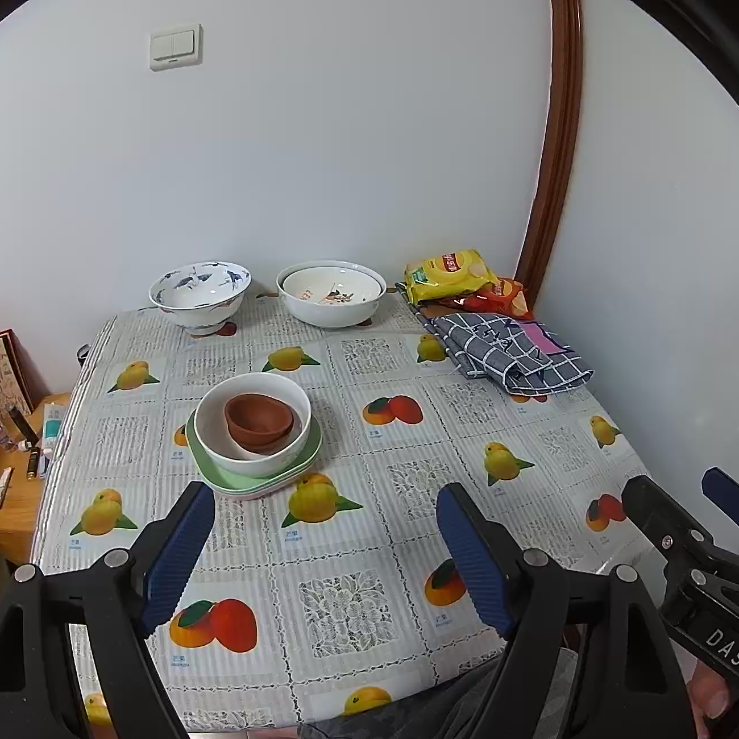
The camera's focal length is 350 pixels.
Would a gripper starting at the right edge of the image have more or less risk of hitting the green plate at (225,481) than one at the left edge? Less.
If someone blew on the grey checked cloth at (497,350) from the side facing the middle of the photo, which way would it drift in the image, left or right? Right.
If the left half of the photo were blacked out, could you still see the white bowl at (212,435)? No.
